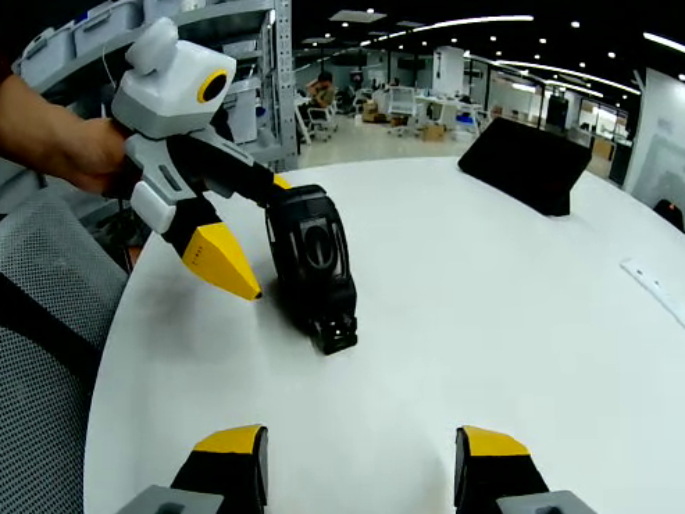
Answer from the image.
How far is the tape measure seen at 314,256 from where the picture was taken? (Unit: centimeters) 17.5 cm
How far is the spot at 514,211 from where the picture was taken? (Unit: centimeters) 36.4 cm
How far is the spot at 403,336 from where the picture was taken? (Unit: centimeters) 19.2 cm
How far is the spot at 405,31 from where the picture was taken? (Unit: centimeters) 440.3 cm
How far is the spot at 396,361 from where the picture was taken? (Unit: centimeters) 17.5 cm
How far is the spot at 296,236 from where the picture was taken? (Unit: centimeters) 17.6 cm
